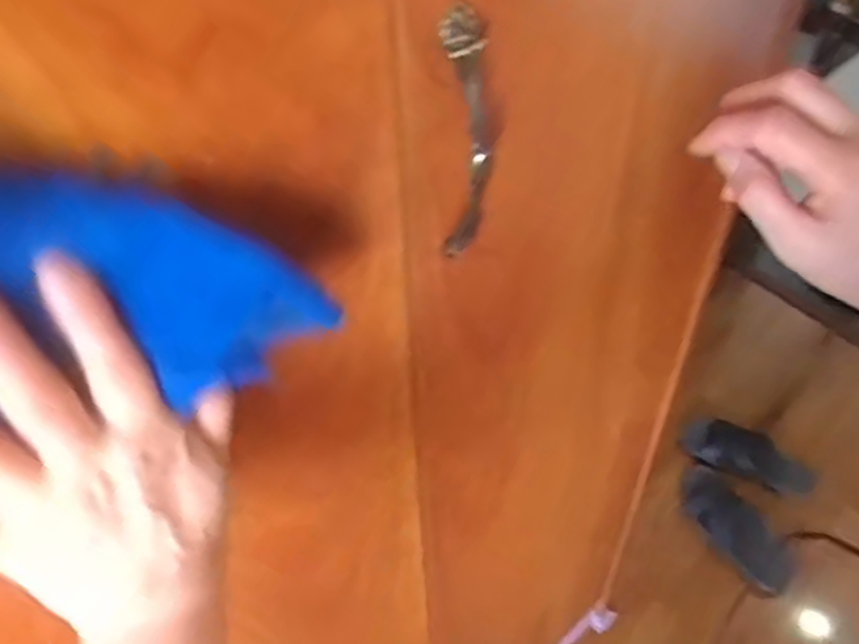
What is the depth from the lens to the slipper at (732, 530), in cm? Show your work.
Opposite edges: (684, 477), (790, 583)
True size across the line of sight ~ 27.6 cm
Apparent size = sqrt((790 - 684)**2 + (583 - 477)**2) = 150 px
Focal length ~ 810 px
Depth = focal length * true size / apparent size = 810 * 27.6 / 150 = 149.0 cm
